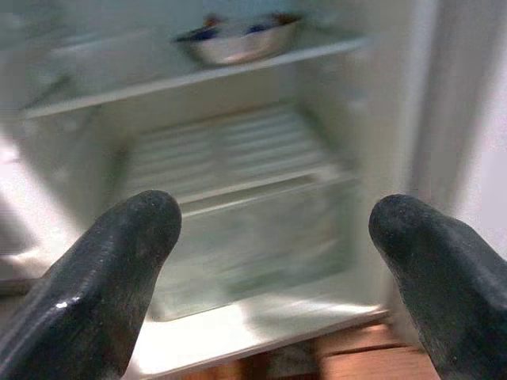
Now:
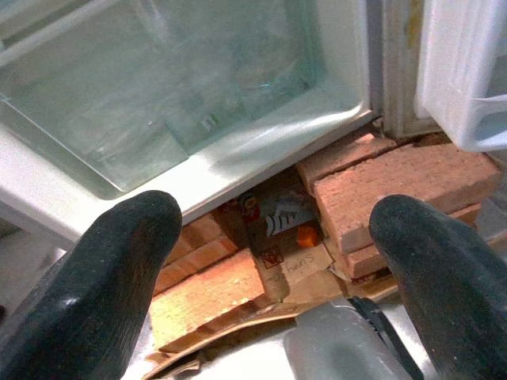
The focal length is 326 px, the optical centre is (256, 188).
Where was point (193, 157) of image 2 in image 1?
[232, 306]
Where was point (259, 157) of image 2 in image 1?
[287, 324]
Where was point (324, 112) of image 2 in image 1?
[346, 300]
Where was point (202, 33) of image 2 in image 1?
[272, 231]
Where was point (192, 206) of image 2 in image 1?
[224, 353]
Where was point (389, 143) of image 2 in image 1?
[393, 341]
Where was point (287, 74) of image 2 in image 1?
[323, 261]
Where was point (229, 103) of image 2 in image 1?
[274, 272]
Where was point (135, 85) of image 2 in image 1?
[212, 253]
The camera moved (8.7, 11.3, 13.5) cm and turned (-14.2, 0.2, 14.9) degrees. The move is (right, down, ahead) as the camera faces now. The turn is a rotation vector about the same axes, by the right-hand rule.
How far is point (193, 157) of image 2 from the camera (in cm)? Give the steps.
Same point in image 1: (232, 306)
Lens distortion: small
Corrected for the turn = (232, 306) rotated by (14.2, -0.2, -14.9) degrees = (252, 224)
Shift in y = 224 − 157 = 67 px
Pixels from centre = 224 − 188 = 36 px
Depth = (focal length × move down − pixels from centre × move ahead) ÷ shift = (326 × 11.3 − 36 × 13.5) ÷ 67 = (3683.8 − 486) ÷ 67 = 3197.8 ÷ 67 = 47.7 cm
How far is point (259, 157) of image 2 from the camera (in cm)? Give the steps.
Same point in image 1: (287, 324)
Lens distortion: small
Corrected for the turn = (287, 324) rotated by (14.2, -0.2, -14.9) degrees = (306, 226)
Shift in y = 226 − 157 = 69 px
Pixels from centre = 226 − 188 = 38 px
Depth = (focal length × move down − pixels from centre × move ahead) ÷ shift = (326 × 11.3 − 38 × 13.5) ÷ 69 = (3683.8 − 513) ÷ 69 = 3170.8 ÷ 69 = 46.0 cm
